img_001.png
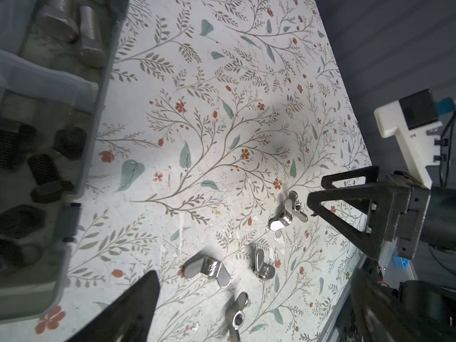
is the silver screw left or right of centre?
left
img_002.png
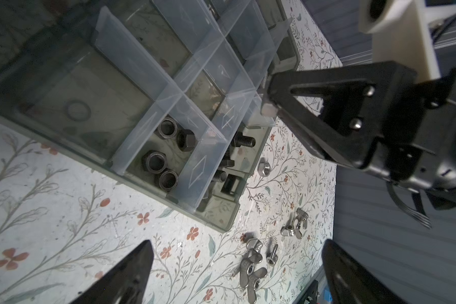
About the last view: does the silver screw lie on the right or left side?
right
